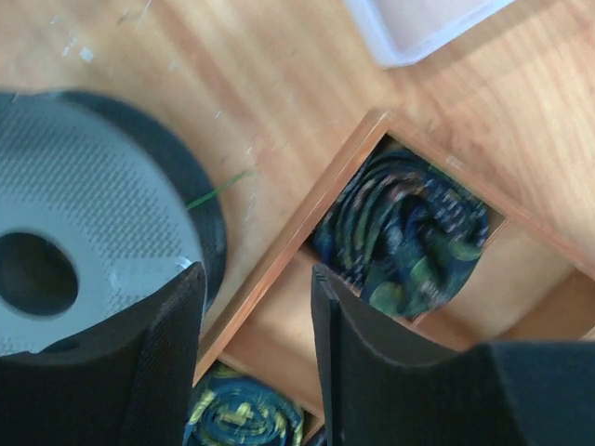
which one is more distant point (257, 313) or point (386, 350)
Answer in a sentence.
Of point (257, 313) and point (386, 350), the camera is farther from point (257, 313).
need distance point (257, 313) to point (386, 350)
Round it. Answer in a sentence.
The distance separating point (257, 313) and point (386, 350) is roughly 0.22 m.
Can you tell how far point (228, 364) is from the camera? Round it. Answer in a sentence.
The estimated depth of point (228, 364) from the camera is 0.25 m.
